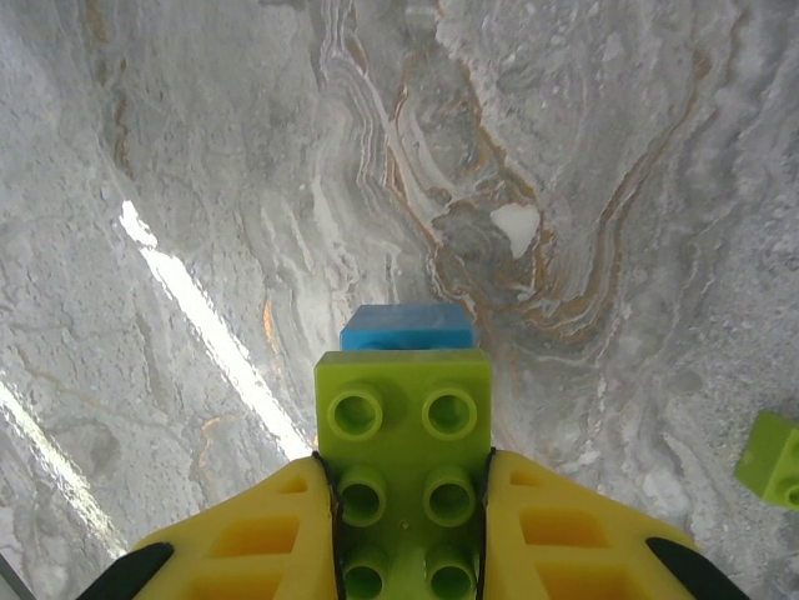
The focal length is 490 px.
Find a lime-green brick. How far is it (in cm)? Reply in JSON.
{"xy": [767, 469], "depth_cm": 19.1}
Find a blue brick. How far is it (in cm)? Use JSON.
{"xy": [378, 325], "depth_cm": 11.9}
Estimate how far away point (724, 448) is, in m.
0.21
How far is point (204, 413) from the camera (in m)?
0.22
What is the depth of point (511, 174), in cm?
19.5
